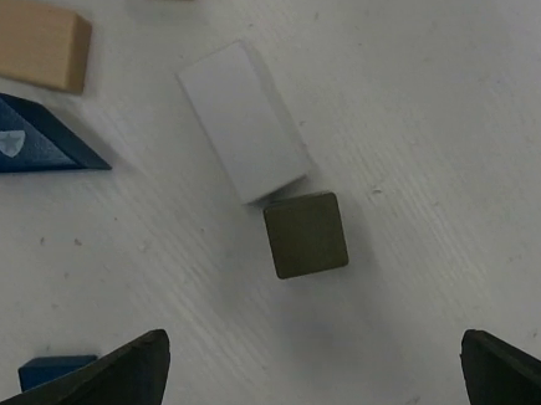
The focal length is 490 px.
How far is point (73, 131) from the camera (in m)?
0.207
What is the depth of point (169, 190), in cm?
21.3
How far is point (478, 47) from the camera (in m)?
0.206
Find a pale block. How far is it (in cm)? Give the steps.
Pixel: (239, 119)
Edge pixels: (212, 55), (280, 187)
Size in pixels = √((280 − 212)² + (187 − 55)²) = 148 px
Real size ≈ 6.0 cm
Distance = focal length × real size ÷ size in pixels = 490 × 6.0 ÷ 148 = 19.9 cm
